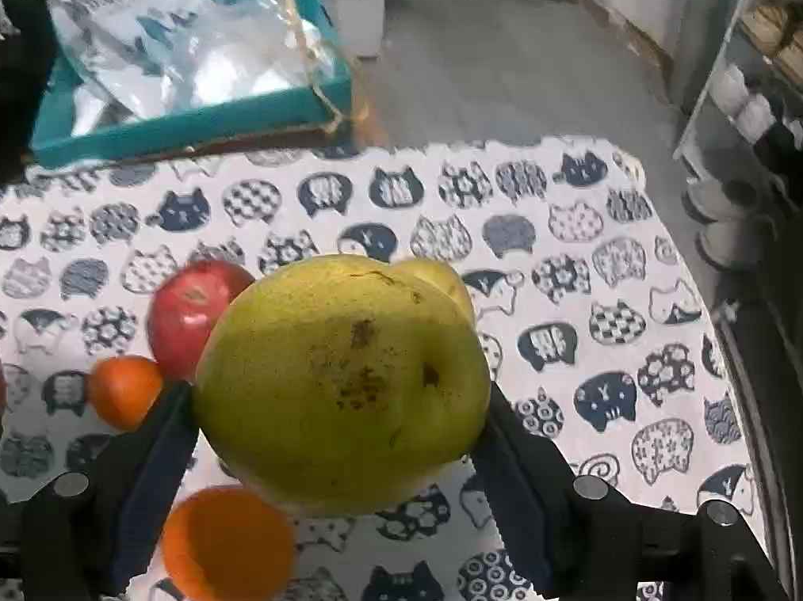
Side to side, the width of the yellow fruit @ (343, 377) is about 2.2 in.
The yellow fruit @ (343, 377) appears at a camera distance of 3.3 in.
